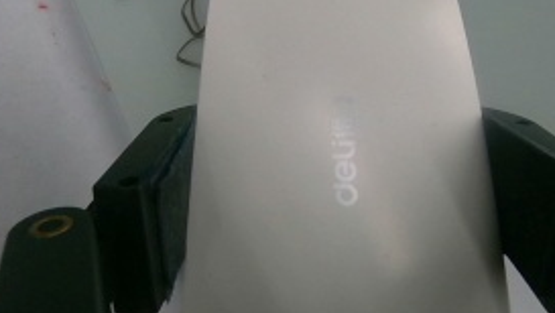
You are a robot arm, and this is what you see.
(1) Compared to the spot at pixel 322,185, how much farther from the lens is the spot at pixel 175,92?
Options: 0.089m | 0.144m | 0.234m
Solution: 0.089m
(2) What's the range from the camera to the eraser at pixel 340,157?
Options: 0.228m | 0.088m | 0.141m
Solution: 0.088m
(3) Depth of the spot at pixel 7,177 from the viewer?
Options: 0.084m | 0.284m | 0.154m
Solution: 0.154m
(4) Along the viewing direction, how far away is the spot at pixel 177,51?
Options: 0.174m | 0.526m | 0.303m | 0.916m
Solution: 0.174m
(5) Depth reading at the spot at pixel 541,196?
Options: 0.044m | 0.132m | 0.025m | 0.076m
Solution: 0.076m
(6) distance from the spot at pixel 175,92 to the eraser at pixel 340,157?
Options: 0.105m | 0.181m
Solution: 0.105m
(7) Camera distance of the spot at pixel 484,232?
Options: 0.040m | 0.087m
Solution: 0.087m
